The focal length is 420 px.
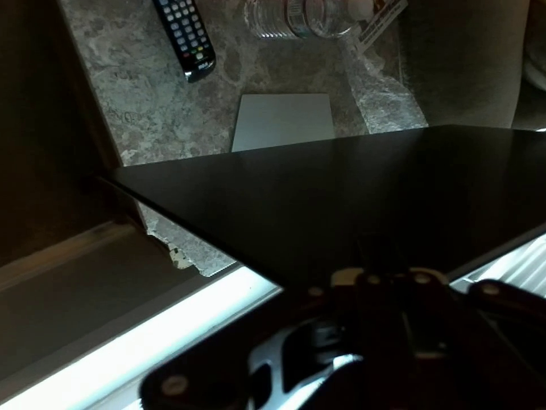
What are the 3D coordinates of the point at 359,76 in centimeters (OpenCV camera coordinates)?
(14.2, -21.1, 67.9)

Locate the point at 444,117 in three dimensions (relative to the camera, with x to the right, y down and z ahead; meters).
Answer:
(0.314, -0.160, 0.746)

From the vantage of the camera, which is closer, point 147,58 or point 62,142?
point 147,58

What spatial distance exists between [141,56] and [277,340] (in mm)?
478

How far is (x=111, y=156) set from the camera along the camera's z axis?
0.544 meters

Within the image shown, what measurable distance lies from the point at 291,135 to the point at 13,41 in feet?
2.087

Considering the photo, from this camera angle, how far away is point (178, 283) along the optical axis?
75.6 cm

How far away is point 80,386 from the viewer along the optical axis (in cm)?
63.0

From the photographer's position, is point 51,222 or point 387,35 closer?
point 387,35

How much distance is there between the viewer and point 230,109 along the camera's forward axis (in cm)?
58.6

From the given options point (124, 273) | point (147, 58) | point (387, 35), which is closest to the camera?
point (147, 58)

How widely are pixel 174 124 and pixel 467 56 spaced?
1.624ft

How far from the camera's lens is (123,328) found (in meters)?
0.666

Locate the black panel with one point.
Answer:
(390,182)

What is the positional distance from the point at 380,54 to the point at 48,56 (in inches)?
27.30

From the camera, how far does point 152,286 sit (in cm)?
77.9

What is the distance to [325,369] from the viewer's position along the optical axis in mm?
122

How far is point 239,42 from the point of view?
56.7cm
